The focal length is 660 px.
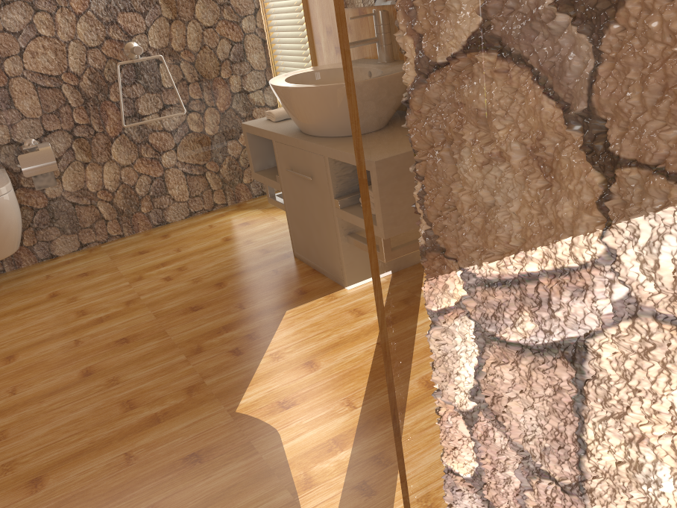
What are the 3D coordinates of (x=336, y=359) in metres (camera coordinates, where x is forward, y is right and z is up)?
(2.11, -0.01, -0.34)

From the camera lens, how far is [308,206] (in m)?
2.65

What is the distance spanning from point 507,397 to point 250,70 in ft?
11.1

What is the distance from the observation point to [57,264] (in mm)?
3325

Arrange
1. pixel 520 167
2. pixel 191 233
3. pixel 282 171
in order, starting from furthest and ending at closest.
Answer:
pixel 191 233 → pixel 282 171 → pixel 520 167

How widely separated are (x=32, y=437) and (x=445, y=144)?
1.88 meters

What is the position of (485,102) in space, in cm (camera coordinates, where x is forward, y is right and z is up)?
(43, 10, 10)

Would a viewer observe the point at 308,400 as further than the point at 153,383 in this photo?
No

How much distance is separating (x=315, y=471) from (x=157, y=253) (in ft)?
6.24

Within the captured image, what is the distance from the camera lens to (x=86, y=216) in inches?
134

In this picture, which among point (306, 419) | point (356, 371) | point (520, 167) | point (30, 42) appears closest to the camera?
point (520, 167)

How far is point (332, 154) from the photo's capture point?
7.60ft

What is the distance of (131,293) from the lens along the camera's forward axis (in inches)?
112

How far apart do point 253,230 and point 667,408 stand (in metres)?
3.05

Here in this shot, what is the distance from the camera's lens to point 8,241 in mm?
2908

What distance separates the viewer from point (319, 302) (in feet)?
8.22

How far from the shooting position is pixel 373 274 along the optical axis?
652 mm

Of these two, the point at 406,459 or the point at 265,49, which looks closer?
the point at 406,459

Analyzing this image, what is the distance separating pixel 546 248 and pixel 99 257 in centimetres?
319

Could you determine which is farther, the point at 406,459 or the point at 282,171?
the point at 282,171

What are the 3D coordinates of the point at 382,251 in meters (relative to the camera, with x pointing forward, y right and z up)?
(0.62, 0.04, 0.00)

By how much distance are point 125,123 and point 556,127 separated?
10.8ft

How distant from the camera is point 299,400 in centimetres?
193
